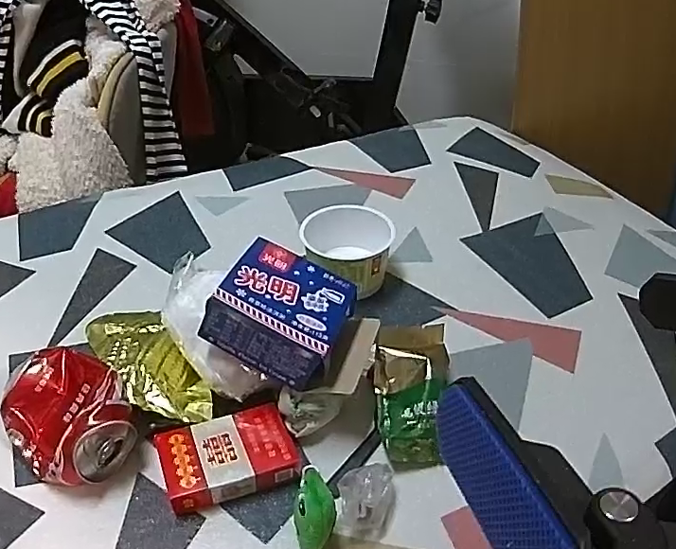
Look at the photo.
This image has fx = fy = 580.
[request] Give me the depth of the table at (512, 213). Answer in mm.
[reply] 644
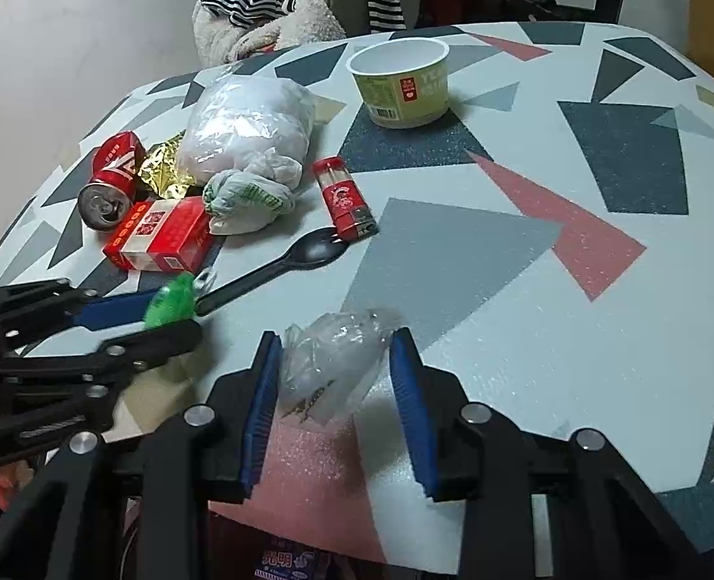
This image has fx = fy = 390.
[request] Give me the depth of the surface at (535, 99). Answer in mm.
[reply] 280
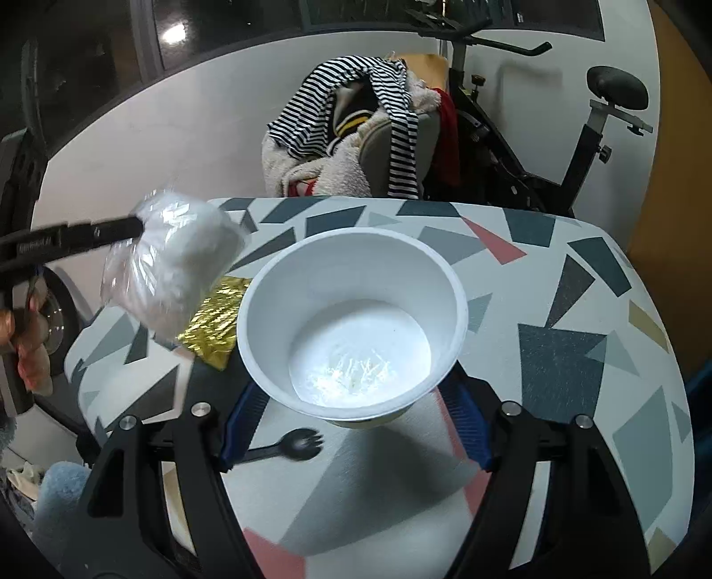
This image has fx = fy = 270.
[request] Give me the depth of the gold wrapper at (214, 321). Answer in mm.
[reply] 282
